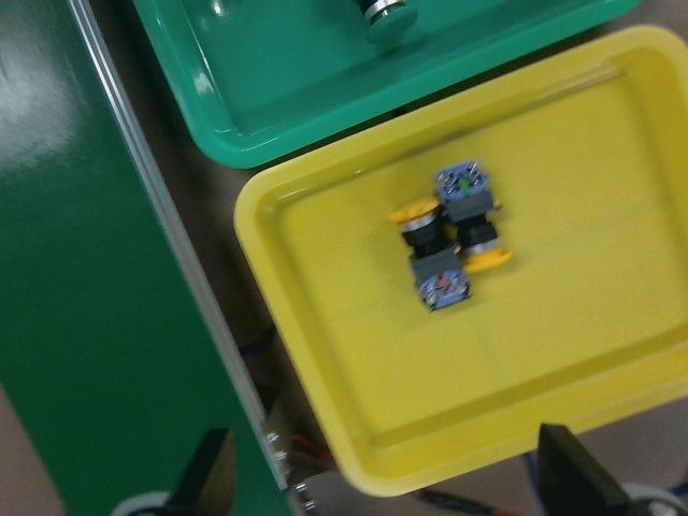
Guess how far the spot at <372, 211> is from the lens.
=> About 37.4 cm from the camera.
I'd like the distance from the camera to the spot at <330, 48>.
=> About 35.7 cm from the camera.
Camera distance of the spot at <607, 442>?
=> I'd say 40.0 cm.
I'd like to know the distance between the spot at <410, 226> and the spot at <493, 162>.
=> About 8.3 cm, straight-line.
